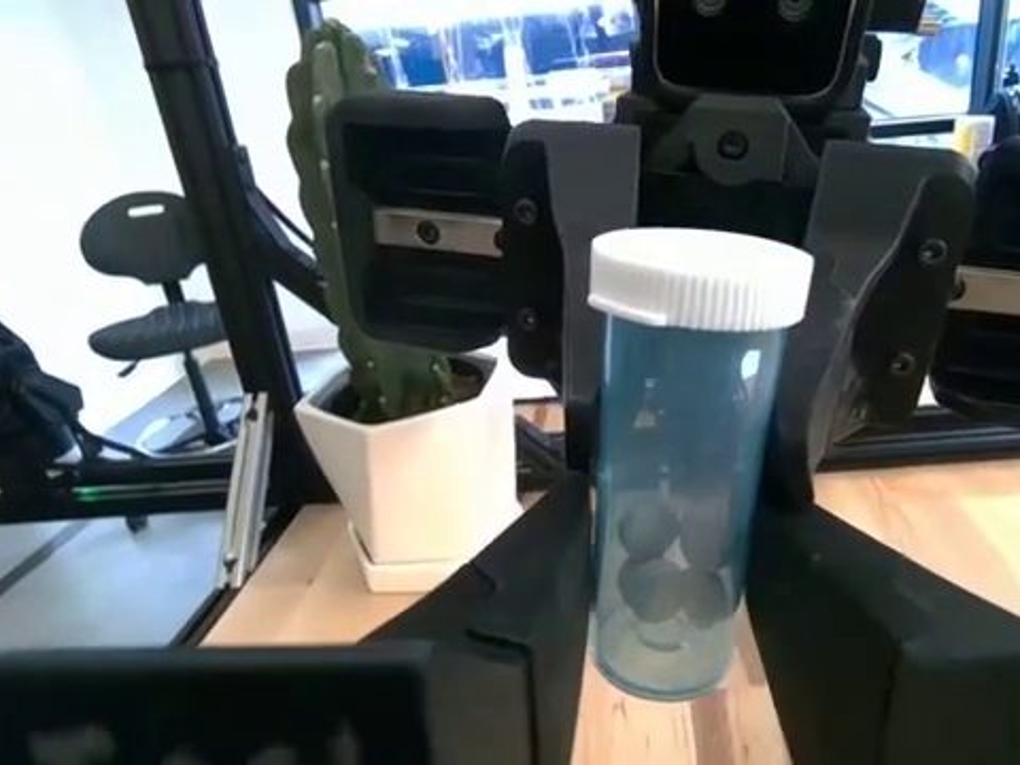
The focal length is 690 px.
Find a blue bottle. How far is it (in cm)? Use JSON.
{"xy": [695, 290], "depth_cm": 7.9}
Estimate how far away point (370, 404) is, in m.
0.449
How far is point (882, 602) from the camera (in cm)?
6.5
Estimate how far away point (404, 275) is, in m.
0.178
